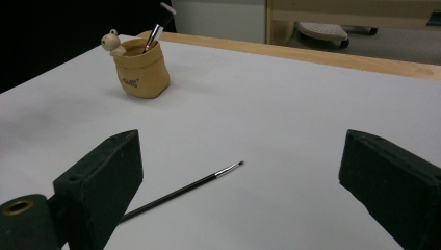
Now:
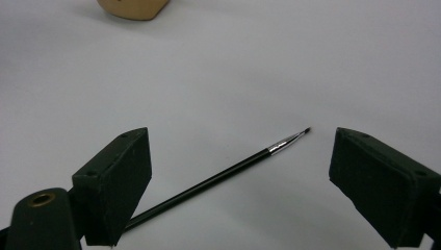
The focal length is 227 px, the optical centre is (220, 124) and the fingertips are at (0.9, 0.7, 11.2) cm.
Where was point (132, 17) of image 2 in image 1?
[143, 96]
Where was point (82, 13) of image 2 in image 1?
[112, 94]
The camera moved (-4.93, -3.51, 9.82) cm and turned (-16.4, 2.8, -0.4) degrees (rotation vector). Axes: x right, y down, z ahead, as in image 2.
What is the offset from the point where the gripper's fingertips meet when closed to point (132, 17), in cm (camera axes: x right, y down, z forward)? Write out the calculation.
Same point in image 1: (143, 96)
Lens distortion: small
Corrected for the turn = (143, 96) rotated by (16.4, -2.8, 0.4) degrees = (124, 24)
Shift in x = 124 − 132 = -8 px, too small to triangulate
Depth ≈ 24.0 cm
Right of the camera ≈ -9.3 cm
Down from the camera ≈ -11.5 cm
Offset = (right, down, depth) − fingertips = (-9.3, -11.5, 24.0) − (0.9, 0.7, 11.2) = (-10.2, -12.2, 12.8) cm
Would the fingertips close on that exact spot? no
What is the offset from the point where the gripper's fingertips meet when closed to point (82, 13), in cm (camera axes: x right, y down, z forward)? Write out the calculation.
Same point in image 1: (112, 94)
Lens distortion: small
Corrected for the turn = (112, 94) rotated by (16.4, -2.8, 0.4) degrees = (88, 21)
Shift in y = 21 − 13 = 8 px, too small to triangulate
Depth ≈ 26.4 cm
Right of the camera ≈ -16.2 cm
Down from the camera ≈ -13.1 cm
Offset = (right, down, depth) − fingertips = (-16.2, -13.1, 26.4) − (0.9, 0.7, 11.2) = (-17.1, -13.8, 15.2) cm
Would the fingertips close on that exact spot? no
